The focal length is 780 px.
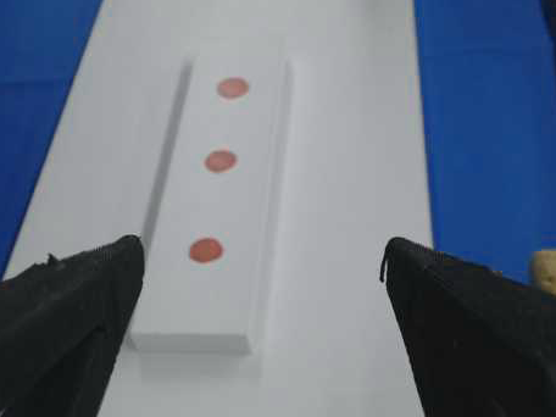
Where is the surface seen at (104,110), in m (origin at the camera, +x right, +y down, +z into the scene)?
(-0.107, -0.060, 0.476)

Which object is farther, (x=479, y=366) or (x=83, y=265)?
(x=83, y=265)

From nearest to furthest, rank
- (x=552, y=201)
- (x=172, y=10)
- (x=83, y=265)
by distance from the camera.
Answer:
(x=83, y=265)
(x=552, y=201)
(x=172, y=10)

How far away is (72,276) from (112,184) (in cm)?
30.7

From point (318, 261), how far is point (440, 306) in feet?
0.83

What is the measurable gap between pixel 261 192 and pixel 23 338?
287 mm

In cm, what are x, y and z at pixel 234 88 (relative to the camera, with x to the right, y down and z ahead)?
(-2.5, -6.9, 44.7)

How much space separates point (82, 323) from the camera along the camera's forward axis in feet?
0.42

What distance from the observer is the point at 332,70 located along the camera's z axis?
479 mm

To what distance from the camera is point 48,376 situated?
135mm

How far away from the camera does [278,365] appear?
0.34 metres

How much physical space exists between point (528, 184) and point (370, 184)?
0.265ft

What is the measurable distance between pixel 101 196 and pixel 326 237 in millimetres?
128

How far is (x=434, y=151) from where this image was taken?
1.399 ft

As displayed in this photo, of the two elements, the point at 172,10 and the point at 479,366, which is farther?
the point at 172,10

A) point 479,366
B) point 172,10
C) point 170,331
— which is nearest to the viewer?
point 479,366

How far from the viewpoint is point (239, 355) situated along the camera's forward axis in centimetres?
34.8

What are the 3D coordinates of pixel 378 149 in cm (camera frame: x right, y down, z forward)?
(5.5, -3.2, 43.0)

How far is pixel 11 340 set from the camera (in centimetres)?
10.2

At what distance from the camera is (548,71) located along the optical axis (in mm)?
464

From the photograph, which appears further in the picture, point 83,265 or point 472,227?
point 472,227

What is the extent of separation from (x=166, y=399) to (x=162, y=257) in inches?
2.67

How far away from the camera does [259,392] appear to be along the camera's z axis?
336 millimetres
